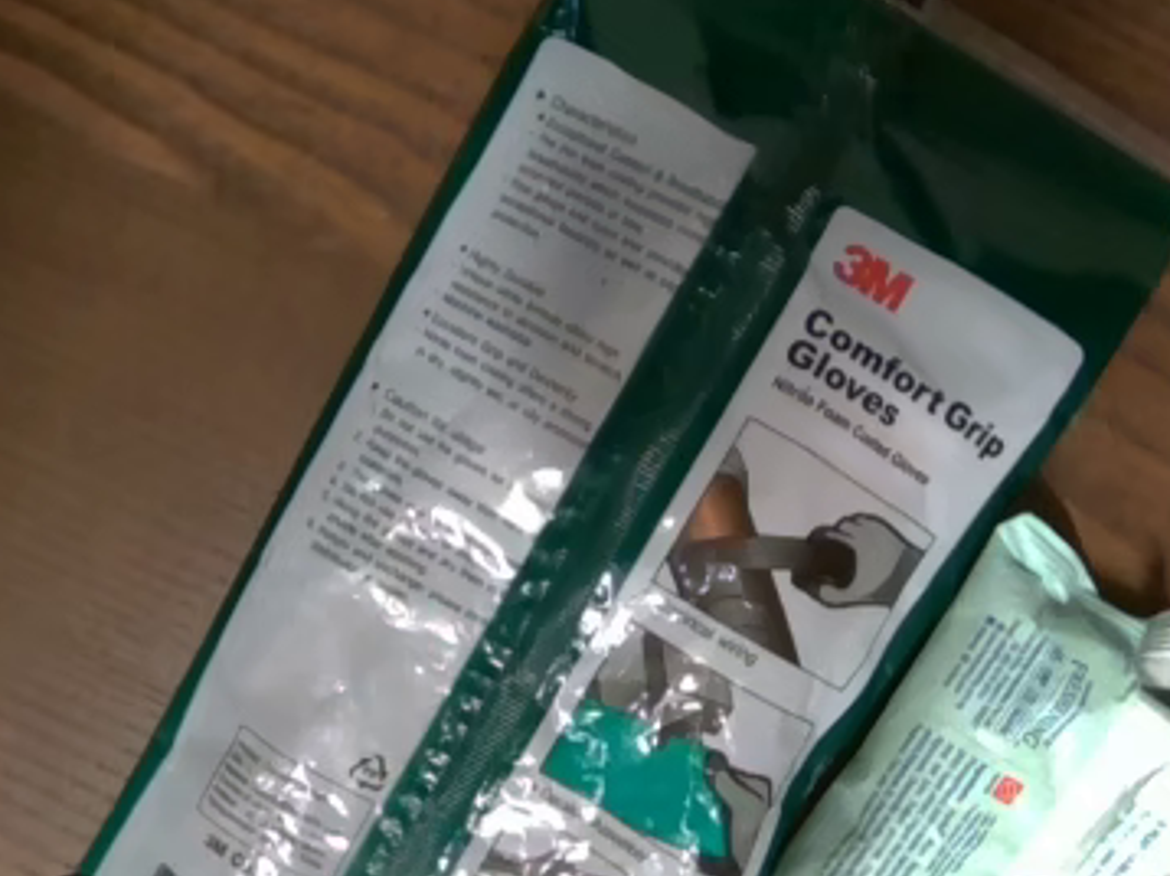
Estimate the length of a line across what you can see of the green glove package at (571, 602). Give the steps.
True size ≈ 12.9 cm
Endpoints: (310, 443), (832, 761)
Apparent size = √((832 - 310)² + (761 - 443)²) = 611 px
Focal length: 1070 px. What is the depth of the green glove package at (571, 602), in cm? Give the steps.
Depth = focal length × true size / apparent size = 1070 × 12.9 / 611 = 22.6 cm
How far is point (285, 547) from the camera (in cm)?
22.8
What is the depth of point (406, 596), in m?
0.225
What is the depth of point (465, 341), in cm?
22.0
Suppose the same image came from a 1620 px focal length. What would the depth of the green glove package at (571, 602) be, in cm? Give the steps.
Depth = focal length × true size / apparent size = 1620 × 12.9 / 611 = 34.2 cm
